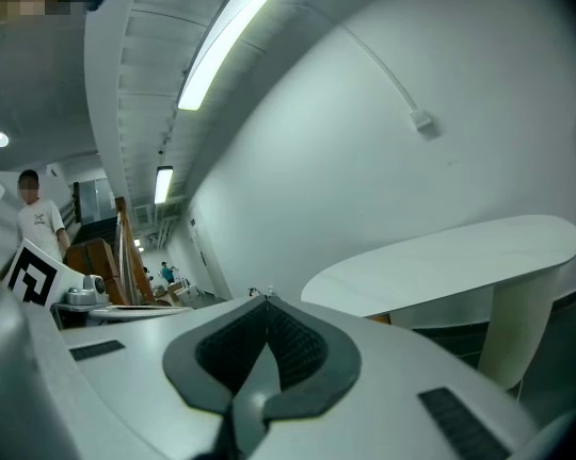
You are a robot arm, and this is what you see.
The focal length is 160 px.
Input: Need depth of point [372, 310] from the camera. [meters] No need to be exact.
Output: Approx. 0.5m.
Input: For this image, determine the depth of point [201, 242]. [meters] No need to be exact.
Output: Approx. 2.9m.
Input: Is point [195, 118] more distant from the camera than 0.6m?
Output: Yes.
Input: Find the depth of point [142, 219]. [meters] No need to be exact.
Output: Approx. 2.9m.
